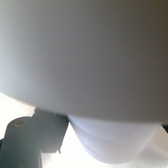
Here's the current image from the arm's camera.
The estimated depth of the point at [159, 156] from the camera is 6.3 in.
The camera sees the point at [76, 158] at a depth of 7.3 in.
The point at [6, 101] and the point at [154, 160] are 9.5 in apart.
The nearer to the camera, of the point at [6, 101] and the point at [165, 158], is the point at [165, 158].
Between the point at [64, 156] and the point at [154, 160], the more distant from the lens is the point at [64, 156].
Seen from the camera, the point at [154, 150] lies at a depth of 6.5 in.
